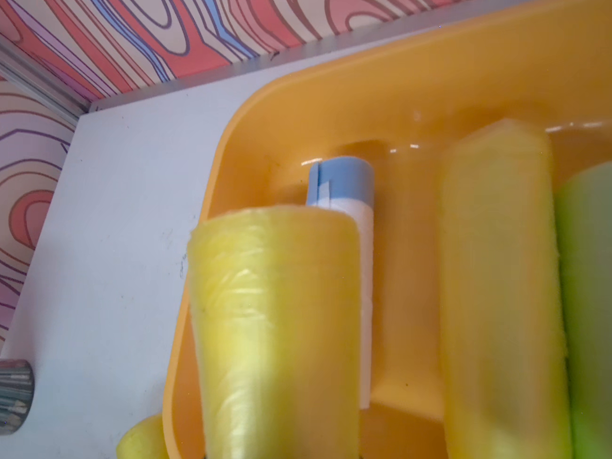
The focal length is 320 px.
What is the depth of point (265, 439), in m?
0.070
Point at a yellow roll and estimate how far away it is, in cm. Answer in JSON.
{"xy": [273, 259], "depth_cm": 7.0}
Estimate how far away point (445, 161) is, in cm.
17.4
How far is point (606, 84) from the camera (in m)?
0.160
